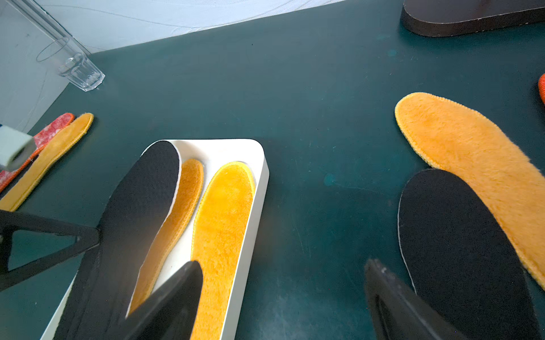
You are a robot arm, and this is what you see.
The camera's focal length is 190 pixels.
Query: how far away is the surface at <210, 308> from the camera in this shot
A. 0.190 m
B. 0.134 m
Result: A.
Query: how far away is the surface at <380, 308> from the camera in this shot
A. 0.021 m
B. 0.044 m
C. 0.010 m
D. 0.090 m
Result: D.
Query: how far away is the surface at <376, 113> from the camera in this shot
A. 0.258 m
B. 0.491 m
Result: A.
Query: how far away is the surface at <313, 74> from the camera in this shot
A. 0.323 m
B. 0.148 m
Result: A.
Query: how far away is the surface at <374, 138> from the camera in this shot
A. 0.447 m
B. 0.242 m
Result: B.
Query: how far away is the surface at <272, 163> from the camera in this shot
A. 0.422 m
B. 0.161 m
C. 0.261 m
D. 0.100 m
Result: C.
